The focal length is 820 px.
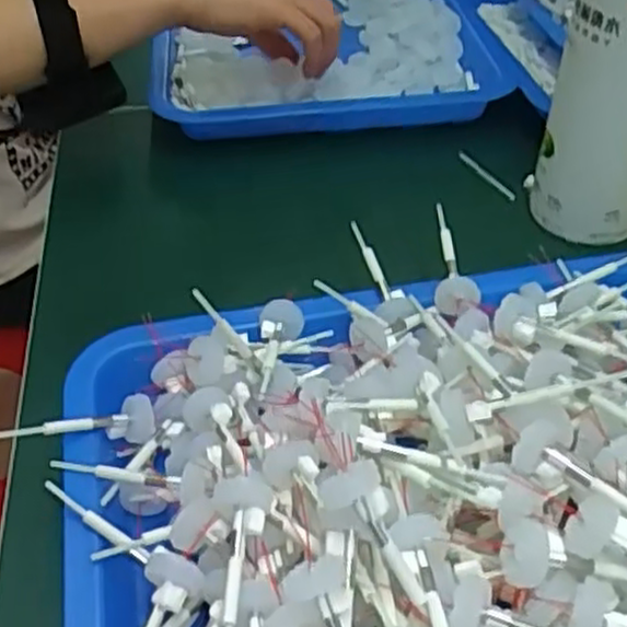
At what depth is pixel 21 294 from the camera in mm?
855

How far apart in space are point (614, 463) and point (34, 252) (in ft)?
2.190

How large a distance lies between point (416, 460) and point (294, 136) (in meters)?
0.336

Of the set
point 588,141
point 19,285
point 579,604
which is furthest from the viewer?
point 19,285

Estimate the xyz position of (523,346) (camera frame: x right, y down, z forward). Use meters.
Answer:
(0.093, 0.014, 0.371)

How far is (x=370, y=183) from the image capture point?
59.1cm

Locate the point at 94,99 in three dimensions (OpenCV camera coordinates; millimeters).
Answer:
(-147, -144, 534)

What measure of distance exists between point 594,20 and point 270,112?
21.7 cm

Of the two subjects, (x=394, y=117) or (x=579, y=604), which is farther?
(x=394, y=117)

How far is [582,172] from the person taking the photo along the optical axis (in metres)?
0.481

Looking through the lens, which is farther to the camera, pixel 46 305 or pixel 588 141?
pixel 46 305

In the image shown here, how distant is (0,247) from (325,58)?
0.413 m

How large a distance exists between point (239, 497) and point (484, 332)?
15.0 cm

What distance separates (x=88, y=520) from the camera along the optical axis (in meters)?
0.316

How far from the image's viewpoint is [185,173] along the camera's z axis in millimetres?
586

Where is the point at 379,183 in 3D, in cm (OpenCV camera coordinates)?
(4.7, -9.5, 59.2)

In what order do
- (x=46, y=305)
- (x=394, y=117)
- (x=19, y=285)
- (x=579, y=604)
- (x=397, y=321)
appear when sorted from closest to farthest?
1. (x=579, y=604)
2. (x=397, y=321)
3. (x=394, y=117)
4. (x=46, y=305)
5. (x=19, y=285)

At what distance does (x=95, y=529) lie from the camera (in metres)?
0.316

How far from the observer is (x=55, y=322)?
0.667m

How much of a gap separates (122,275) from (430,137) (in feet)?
0.834

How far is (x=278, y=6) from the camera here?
0.521 metres

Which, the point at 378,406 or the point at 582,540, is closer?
the point at 582,540

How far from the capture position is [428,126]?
0.592 m
